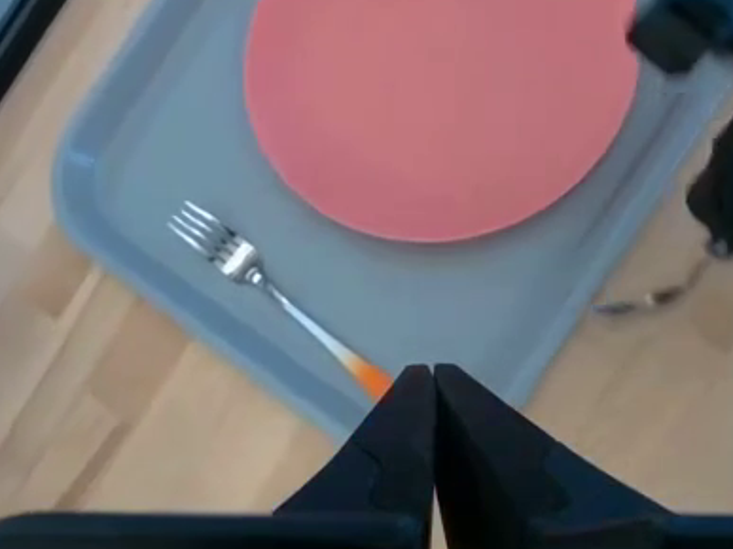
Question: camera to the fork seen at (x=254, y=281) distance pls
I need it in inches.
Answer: 15.8in.

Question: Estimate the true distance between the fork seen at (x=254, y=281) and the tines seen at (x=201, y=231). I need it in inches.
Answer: 2.1in.

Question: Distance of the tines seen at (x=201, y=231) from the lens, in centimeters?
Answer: 41.5cm.

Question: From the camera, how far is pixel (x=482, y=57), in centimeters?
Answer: 39.3cm.

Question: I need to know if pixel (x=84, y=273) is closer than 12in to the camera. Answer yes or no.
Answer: No.

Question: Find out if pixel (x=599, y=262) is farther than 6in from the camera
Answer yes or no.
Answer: Yes.

